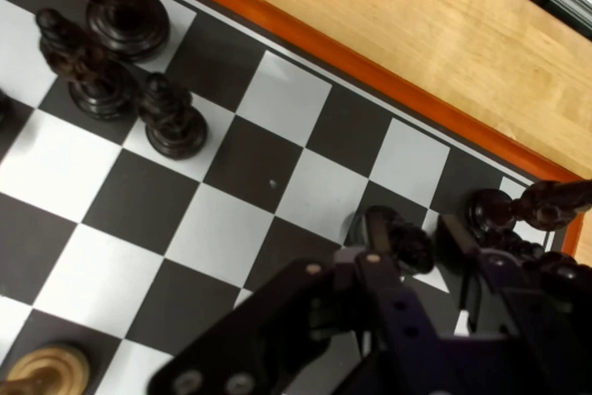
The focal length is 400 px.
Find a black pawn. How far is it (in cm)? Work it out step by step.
Position in the image: (176, 125)
Opposite edges: (146, 128), (191, 104)
Span in the image = sqrt((191 - 146)^2 + (128 - 104)^2) = 51 px
Actual span: about 2.0 cm
Depth = focal length * actual span / span in the image = 400 * 2.0 / 51 = 15.7 cm
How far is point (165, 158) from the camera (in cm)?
19.7
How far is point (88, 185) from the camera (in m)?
0.187
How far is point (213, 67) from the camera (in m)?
0.209
